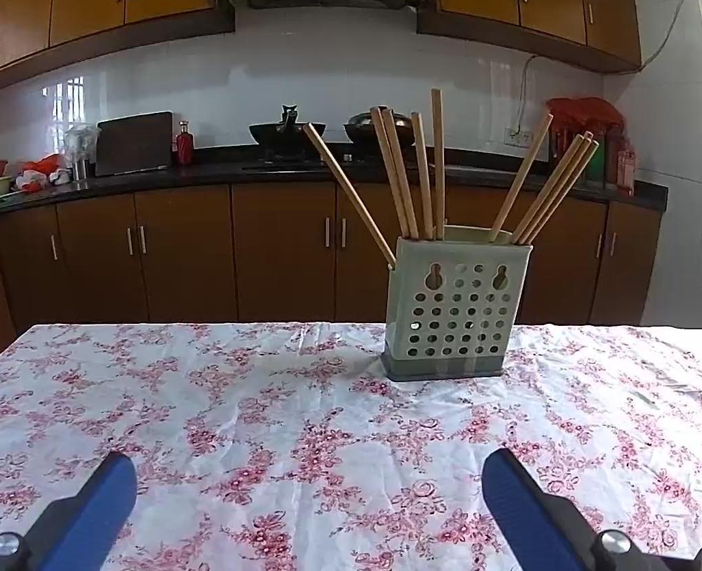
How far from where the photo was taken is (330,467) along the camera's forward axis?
28.9 centimetres

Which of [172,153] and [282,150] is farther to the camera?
[172,153]

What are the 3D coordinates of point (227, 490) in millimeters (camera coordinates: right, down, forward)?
(-85, 142, 258)

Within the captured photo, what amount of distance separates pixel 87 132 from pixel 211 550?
2231 mm

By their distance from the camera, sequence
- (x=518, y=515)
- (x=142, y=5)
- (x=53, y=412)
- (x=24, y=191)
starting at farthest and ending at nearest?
1. (x=24, y=191)
2. (x=142, y=5)
3. (x=53, y=412)
4. (x=518, y=515)

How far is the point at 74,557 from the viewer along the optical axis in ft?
0.20

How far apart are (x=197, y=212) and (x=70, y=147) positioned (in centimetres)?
103.1

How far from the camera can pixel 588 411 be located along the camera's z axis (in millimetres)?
367

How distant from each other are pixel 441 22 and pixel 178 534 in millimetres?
2076

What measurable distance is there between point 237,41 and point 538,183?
1.55 meters

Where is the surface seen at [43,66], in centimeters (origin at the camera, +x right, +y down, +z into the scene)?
(-157.7, -125.5, 157.8)

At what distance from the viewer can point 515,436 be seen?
32.8cm

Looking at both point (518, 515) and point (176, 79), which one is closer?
point (518, 515)

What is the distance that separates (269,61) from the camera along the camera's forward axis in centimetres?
184.6

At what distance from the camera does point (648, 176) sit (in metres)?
1.71

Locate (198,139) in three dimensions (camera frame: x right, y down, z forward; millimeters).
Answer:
(-740, -753, 1928)

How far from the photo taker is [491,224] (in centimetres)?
159.1

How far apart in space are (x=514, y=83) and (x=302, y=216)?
56.13 inches

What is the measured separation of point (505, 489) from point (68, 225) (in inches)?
71.42

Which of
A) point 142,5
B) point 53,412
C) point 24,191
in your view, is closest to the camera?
point 53,412

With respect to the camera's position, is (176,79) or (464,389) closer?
(464,389)

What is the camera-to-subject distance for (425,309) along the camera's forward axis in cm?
39.1

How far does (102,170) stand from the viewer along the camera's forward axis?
5.976 ft
